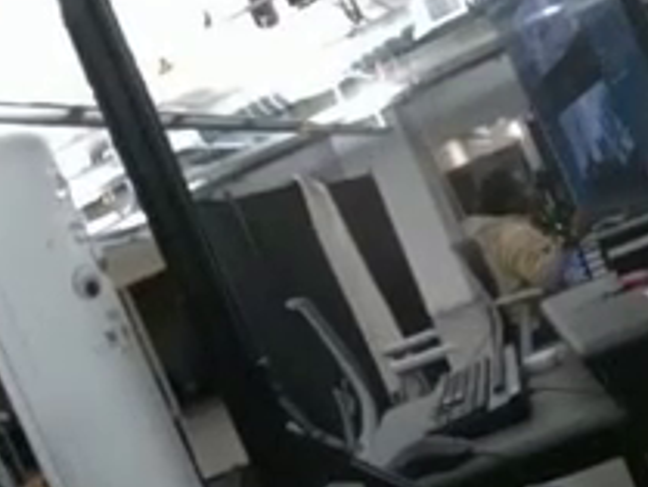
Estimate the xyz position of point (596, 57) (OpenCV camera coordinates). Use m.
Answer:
(0.330, -0.222, 1.237)

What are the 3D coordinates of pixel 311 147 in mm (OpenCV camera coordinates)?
(-62, -491, 5385)

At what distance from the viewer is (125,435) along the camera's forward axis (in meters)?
4.68

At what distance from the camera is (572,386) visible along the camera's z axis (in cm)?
131.2

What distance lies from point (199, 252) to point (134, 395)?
13.343ft

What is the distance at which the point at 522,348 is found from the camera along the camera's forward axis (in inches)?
62.81

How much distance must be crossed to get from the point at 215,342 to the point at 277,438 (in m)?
0.09

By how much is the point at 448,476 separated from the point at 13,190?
3922 millimetres

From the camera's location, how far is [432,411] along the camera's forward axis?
4.662ft

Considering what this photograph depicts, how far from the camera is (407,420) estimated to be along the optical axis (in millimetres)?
1489

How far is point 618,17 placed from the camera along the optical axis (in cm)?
108.9

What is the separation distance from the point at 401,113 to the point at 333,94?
36.9cm

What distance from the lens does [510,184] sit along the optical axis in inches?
202.90

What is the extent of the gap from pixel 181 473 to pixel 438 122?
7.222 feet

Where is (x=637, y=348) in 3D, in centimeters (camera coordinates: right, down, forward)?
(36.2, 12.3, 114.9)

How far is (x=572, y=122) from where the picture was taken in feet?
4.93

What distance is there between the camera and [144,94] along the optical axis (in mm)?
849
